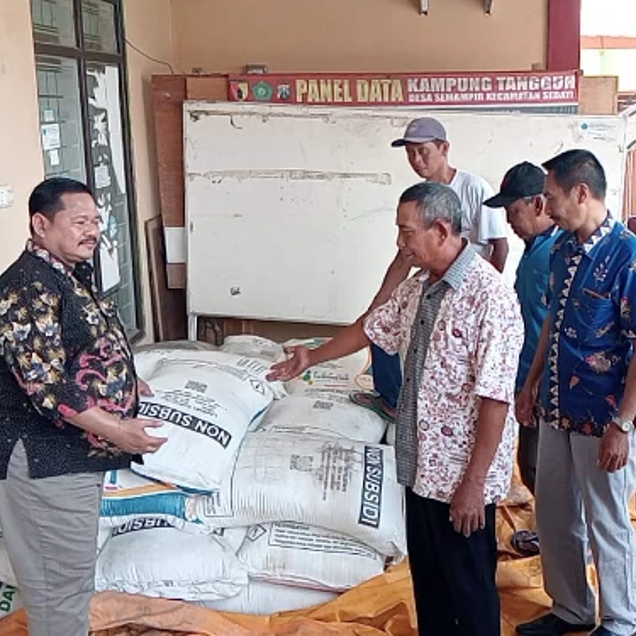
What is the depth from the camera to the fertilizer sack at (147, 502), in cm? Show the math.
Opposite edges: (102, 496), (207, 496)
Actual size parallel to the image plane ≈ 33.9 cm
Size in the image = 207 − 102 = 105 px
Focal length ≈ 950 px
Depth = focal length × actual size / size in the image = 950 × 33.9 / 105 = 306.7 cm
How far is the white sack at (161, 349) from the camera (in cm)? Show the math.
Opposite edges: (139, 378), (215, 346)
Actual size parallel to the image plane ≈ 35.5 cm
Size in the image = √((215 − 139)² + (378 − 346)²) = 82 px
Depth = focal length × actual size / size in the image = 950 × 35.5 / 82 = 411.3 cm
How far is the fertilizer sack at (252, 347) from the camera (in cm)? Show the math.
Opposite edges: (224, 339), (284, 355)
Actual size parallel to the image plane ≈ 31.9 cm
Size in the image = √((284 − 224)² + (355 − 339)²) = 62 px
Depth = focal length × actual size / size in the image = 950 × 31.9 / 62 = 488.8 cm
